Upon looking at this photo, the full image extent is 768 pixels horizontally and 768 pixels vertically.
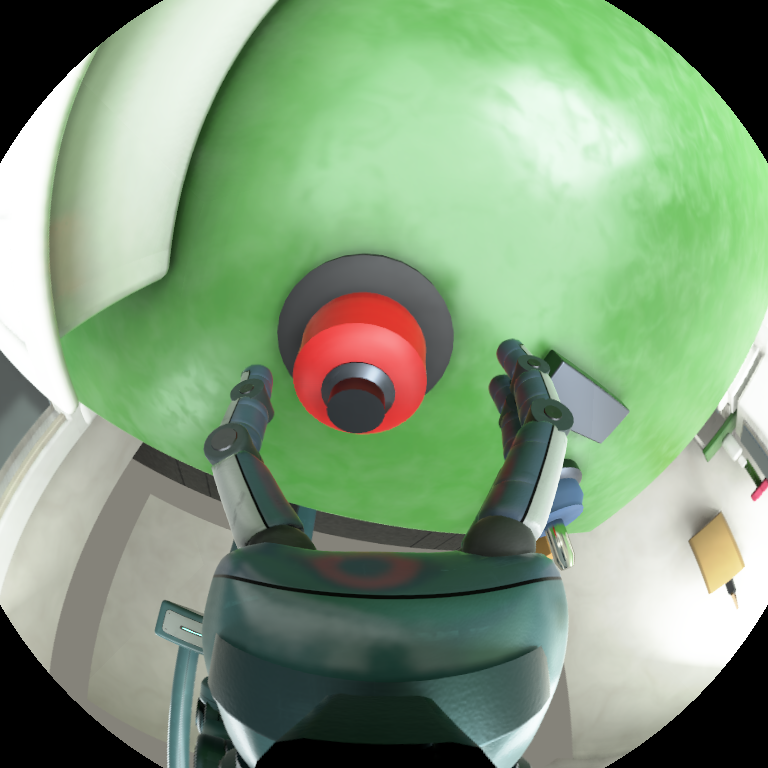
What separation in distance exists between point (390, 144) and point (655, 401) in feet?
1.279

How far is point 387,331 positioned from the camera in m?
0.116

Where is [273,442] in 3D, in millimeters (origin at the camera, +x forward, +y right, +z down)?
(234, -105, 55)

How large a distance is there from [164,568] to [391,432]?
3404 mm

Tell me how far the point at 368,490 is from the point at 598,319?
0.279 meters

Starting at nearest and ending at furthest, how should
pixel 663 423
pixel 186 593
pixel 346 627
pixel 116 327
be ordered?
pixel 346 627, pixel 116 327, pixel 663 423, pixel 186 593

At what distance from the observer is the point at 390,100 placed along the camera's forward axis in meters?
0.087

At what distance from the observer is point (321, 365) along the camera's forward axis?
11.9 centimetres

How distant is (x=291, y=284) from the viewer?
0.499ft

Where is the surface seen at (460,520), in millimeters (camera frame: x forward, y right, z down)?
(331, 107, 192)

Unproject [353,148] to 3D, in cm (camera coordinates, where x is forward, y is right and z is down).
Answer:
(10.5, -1.7, -12.9)

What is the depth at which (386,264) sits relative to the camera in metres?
0.138

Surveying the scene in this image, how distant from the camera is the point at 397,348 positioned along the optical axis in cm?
11.7

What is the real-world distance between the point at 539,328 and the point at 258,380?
18.2 centimetres

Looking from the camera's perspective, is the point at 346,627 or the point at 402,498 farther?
the point at 402,498

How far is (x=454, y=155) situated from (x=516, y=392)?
5.20 inches

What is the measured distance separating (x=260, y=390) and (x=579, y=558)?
286.3cm

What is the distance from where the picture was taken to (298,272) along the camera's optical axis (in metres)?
0.148

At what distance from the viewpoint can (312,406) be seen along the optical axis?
133mm

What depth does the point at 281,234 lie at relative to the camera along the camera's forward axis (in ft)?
0.437

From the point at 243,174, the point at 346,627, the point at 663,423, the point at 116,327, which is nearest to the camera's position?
the point at 346,627

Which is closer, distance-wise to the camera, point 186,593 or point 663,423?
point 663,423

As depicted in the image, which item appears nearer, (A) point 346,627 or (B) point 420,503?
(A) point 346,627
